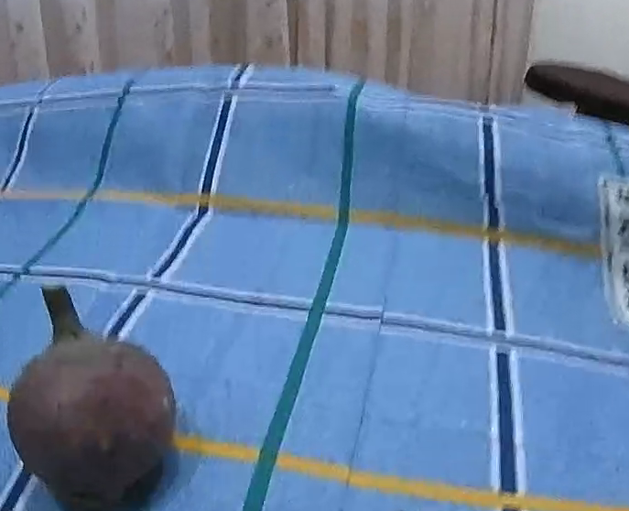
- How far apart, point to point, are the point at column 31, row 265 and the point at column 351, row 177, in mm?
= 175
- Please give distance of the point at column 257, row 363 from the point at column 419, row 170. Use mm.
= 147
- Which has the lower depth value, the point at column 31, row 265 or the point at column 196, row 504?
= point at column 196, row 504
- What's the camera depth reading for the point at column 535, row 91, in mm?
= 1788
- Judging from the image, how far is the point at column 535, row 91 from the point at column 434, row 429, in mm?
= 1878
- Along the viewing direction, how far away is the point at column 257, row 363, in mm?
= 204
